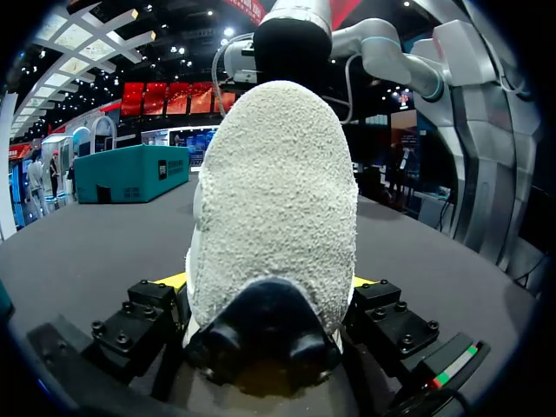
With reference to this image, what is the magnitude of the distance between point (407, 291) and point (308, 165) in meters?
0.158

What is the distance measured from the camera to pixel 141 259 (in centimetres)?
16.0

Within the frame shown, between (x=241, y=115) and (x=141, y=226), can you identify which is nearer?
(x=241, y=115)

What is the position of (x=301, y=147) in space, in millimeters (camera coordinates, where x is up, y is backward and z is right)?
(22, -63, 11)

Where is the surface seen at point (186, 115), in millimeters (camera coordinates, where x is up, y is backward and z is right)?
(2627, -4324, -2422)

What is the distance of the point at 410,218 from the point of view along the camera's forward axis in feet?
1.085

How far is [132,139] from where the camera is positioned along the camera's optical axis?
155.77 inches

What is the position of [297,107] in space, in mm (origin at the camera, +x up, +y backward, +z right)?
(39, -63, 10)

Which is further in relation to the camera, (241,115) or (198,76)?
(198,76)

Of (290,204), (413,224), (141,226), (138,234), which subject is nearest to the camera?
(290,204)

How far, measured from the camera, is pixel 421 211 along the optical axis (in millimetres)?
906

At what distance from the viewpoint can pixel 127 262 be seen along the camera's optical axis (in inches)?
5.82

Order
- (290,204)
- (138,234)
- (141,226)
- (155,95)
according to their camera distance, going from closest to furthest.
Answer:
(290,204) < (138,234) < (141,226) < (155,95)

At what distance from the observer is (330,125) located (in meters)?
0.065

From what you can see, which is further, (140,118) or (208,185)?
(140,118)

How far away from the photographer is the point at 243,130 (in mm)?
62

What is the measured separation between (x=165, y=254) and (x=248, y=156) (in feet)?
0.584

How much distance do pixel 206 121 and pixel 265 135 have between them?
17.904 feet

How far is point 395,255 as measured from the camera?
0.188 meters

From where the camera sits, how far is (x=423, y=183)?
957 millimetres

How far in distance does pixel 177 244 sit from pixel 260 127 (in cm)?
19.6

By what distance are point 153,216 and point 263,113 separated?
0.319 m

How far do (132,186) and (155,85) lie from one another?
18.762 feet
